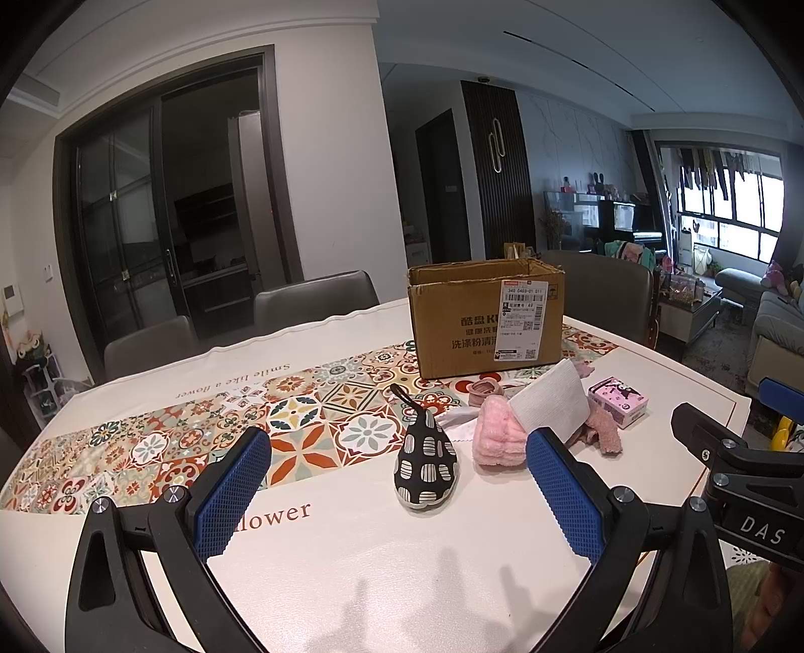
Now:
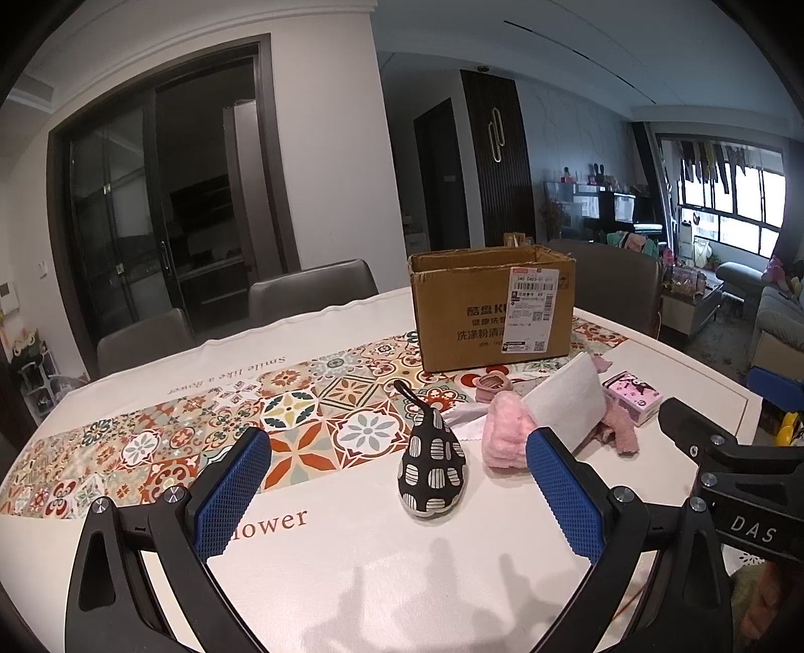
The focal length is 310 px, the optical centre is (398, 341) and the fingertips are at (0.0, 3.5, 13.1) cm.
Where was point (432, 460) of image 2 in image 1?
[424, 456]
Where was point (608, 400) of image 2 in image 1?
[592, 403]
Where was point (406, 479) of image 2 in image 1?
[401, 474]
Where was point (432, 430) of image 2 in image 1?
[424, 429]
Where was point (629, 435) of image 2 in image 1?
[613, 436]
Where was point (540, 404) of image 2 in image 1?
[526, 407]
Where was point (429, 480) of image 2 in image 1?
[422, 474]
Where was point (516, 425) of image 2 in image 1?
[502, 425]
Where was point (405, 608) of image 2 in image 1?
[402, 594]
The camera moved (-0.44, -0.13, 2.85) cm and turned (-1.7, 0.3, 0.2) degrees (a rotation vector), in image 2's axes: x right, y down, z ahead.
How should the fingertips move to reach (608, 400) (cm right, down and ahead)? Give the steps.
Same point in image 1: (592, 403)
Lens distortion: too large to triangulate
Estimated depth ~ 26.0 cm
Right of the camera ~ 21.5 cm
Down from the camera ~ 6.0 cm
From the fingertips = (right, down, depth) - fingertips = (21.5, 6.0, 26.0) - (0.0, 3.5, 13.1) = (21.5, 2.5, 12.9) cm
Between the fingers? no
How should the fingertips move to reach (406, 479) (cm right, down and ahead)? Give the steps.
Same point in image 1: (401, 474)
Lens distortion: small
With the camera's turn undone = (401, 474) rotated by (1.7, -0.3, -0.2) degrees = (400, 463)
Disparity in y = 463 - 479 = -16 px
Pixels from centre = 463 - 341 = 122 px
Depth = (focal length * move down - pixels from centre * move ahead) / disparity = (310 * (-0.13) - 122 * 2.85) / (-16) = (-40.3 - 347.7) / (-16) = -388 / (-16) = 24.2 cm
Right of the camera ~ 0.6 cm
Down from the camera ~ 11.6 cm
From the fingertips = (right, down, depth) - fingertips = (0.6, 11.6, 24.2) - (0.0, 3.5, 13.1) = (0.6, 8.1, 11.1) cm
Between the fingers? no
